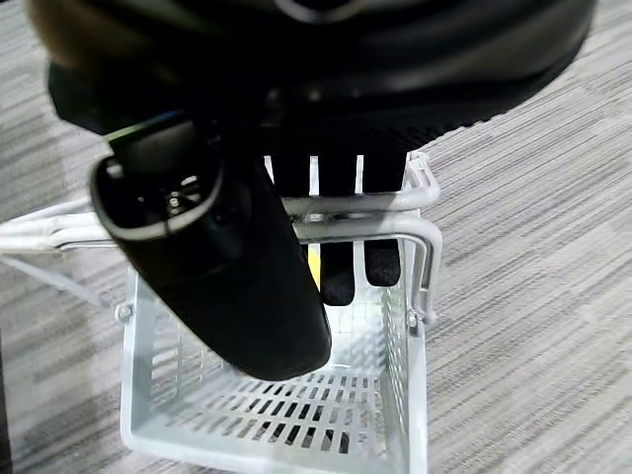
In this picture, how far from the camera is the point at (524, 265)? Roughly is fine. Its depth is about 63 centimetres.
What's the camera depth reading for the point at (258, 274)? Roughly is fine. Looks like 7 centimetres.
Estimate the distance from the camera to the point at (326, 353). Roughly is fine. I'd say 11 centimetres.
